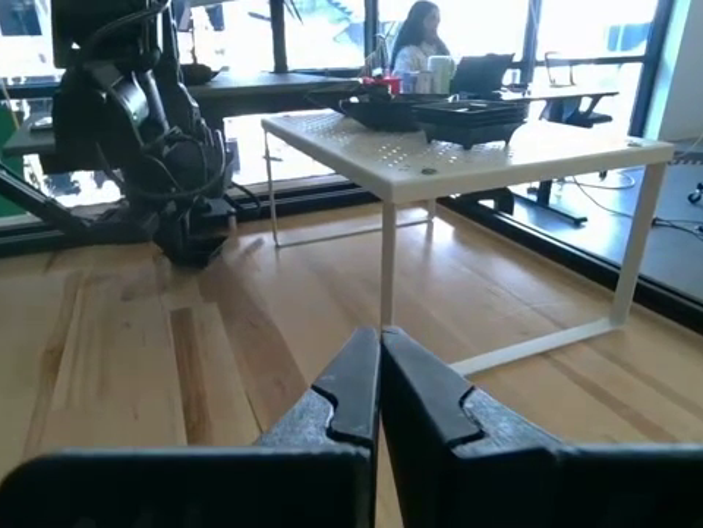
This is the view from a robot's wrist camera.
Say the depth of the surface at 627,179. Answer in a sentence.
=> Along the camera's viewing axis, the surface at 627,179 is 370.2 cm out.
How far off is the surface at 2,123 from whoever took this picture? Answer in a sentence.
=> The camera's distance to the surface at 2,123 comes out to 257.5 cm.
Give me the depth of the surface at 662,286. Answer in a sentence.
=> The camera is separated from the surface at 662,286 by 43.4 cm.
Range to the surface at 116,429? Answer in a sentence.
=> The surface at 116,429 sits 30.6 cm from the camera.
